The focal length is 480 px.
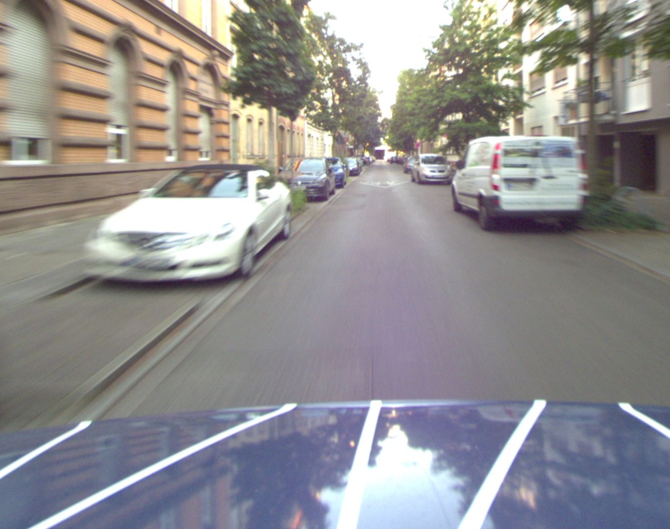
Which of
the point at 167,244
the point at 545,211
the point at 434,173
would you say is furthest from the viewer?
the point at 434,173

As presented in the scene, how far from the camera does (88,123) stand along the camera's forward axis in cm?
1089

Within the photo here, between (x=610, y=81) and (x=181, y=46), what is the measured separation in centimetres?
1518

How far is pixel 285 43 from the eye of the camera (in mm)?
10817

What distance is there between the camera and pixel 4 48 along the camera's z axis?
8833mm

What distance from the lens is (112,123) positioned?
12389 mm

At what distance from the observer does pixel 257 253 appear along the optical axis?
6.94 meters

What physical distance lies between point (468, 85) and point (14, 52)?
1929 centimetres

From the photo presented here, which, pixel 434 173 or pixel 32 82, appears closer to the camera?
pixel 32 82

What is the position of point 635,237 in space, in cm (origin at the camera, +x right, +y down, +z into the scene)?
(561, -48, 866)

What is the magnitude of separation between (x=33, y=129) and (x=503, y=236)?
9.63m

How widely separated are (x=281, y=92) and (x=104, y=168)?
463 cm

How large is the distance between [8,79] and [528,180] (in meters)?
9.56

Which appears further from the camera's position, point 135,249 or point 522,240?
point 522,240

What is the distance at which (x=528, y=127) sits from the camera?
25.4 metres

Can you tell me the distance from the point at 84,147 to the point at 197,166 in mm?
6480

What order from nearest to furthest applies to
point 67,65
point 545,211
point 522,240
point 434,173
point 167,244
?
point 167,244 < point 545,211 < point 522,240 < point 67,65 < point 434,173

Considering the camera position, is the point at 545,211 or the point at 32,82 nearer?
the point at 545,211

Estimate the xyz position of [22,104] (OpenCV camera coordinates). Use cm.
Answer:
(-600, -312, 947)

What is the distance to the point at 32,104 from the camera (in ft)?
31.9

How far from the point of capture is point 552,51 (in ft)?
34.9

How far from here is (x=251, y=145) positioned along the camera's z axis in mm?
24847

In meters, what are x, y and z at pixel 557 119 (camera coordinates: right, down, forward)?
(10.67, -6.82, 21.45)
